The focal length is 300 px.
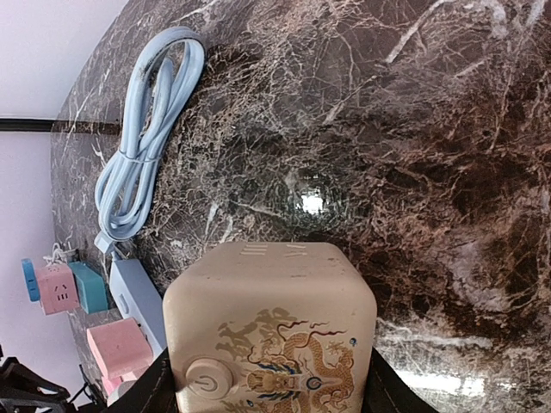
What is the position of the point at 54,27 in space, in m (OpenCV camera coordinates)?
(-0.333, -0.280, 0.317)

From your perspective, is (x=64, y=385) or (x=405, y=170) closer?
(x=405, y=170)

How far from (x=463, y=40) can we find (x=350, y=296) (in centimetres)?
10.3

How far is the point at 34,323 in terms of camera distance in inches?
24.15

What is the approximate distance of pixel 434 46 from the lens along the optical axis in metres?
0.09

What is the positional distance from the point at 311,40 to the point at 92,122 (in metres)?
0.35

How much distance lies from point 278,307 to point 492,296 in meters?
0.08

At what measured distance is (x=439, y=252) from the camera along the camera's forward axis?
98 mm

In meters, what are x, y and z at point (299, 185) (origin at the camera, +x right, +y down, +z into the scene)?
(0.015, -0.010, 0.139)

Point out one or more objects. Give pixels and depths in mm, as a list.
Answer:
- teal cube (87, 286): 333 mm
- beige cube (271, 327): 68 mm

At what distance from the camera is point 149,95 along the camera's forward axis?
159 mm

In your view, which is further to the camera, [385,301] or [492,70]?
[385,301]

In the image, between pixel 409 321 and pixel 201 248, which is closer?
pixel 409 321

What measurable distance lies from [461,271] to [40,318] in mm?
949

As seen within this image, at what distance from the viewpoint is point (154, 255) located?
239 millimetres

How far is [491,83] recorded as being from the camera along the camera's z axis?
0.260 ft

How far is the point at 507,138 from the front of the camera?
78 mm

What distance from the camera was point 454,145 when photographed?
0.09 meters
